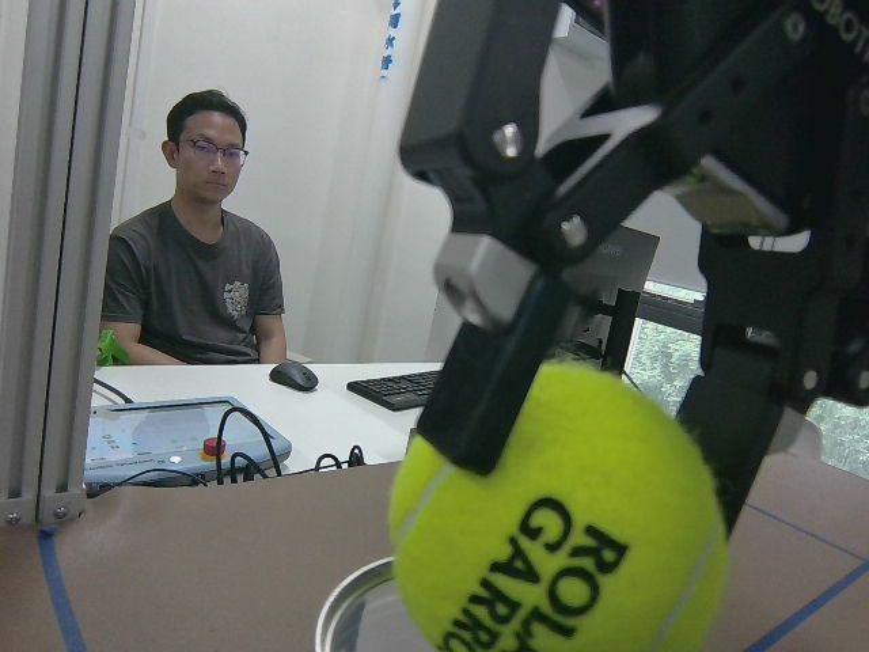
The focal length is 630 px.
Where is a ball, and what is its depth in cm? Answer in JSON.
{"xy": [589, 544], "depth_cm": 10.9}
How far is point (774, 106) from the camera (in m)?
0.130
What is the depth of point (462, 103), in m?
0.100
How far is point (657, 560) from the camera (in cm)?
10.9
